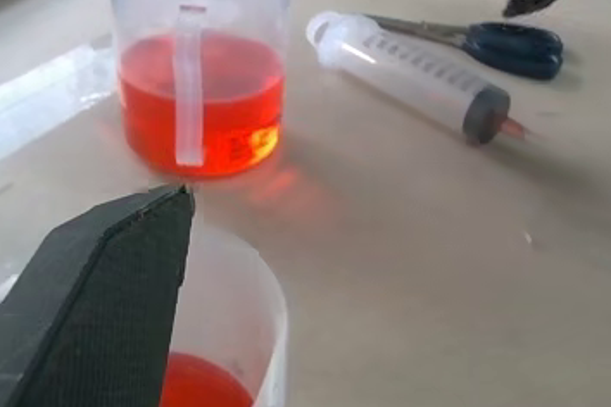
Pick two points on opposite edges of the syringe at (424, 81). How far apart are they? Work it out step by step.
Physical size ≈ 16.2 cm
Edge pixels: (310, 22), (526, 134)
Size in pixels = sqrt((526 - 310)^2 + (134 - 22)^2) = 243 px
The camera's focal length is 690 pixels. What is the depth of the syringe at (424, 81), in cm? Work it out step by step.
Depth = focal length * physical size / size in pixels = 690 * 16.2 / 243 = 46.0 cm
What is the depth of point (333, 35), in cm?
44.4
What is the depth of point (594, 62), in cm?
51.5
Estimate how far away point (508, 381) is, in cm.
25.6
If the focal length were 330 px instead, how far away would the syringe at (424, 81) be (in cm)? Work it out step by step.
Depth = focal length * physical size / size in pixels = 330 * 16.2 / 243 = 22.0 cm
